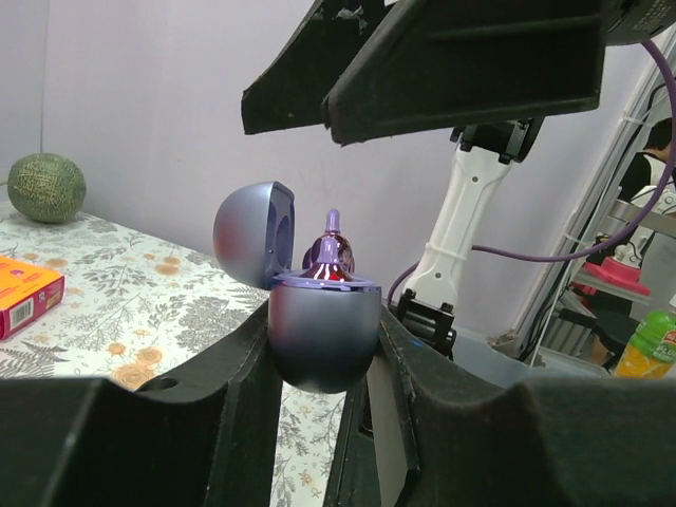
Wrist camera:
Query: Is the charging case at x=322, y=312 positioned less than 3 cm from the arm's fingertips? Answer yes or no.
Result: no
